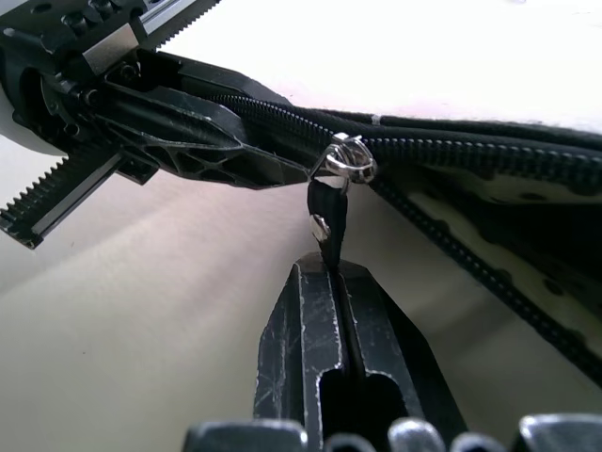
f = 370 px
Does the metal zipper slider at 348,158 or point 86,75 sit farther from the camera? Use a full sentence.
Seen from the camera, of the metal zipper slider at 348,158 and point 86,75 the further one is point 86,75.
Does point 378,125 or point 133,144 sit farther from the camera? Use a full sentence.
Seen from the camera, of point 378,125 and point 133,144 the further one is point 133,144.
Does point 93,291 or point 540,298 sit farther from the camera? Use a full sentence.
Seen from the camera, of point 93,291 and point 540,298 the further one is point 93,291.
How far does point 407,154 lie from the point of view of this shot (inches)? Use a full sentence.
From where the picture was taken, point 407,154 is about 2.7 in away.
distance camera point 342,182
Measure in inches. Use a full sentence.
As far as I can tell, point 342,182 is 3.3 in from the camera.
